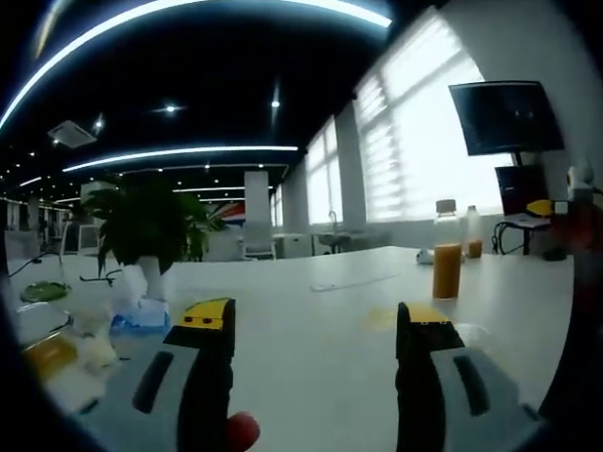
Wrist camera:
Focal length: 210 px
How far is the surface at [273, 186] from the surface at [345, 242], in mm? 3740 mm
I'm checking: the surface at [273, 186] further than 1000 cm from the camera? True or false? False
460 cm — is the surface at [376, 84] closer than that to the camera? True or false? True
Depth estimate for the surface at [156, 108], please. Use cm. 225.0 cm
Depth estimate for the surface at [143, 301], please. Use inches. 10.1 in
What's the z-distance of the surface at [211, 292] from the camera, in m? 0.619 m
